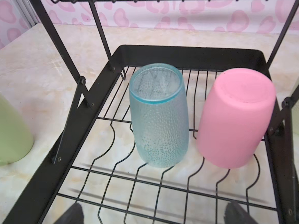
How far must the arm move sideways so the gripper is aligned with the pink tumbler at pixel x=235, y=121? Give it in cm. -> From here, 8.5 centimeters to the right.
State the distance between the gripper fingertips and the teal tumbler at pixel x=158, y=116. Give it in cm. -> 9.3 centimeters, roughly.
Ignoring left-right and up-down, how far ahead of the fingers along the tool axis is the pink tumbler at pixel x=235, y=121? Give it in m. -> Approx. 0.088 meters.
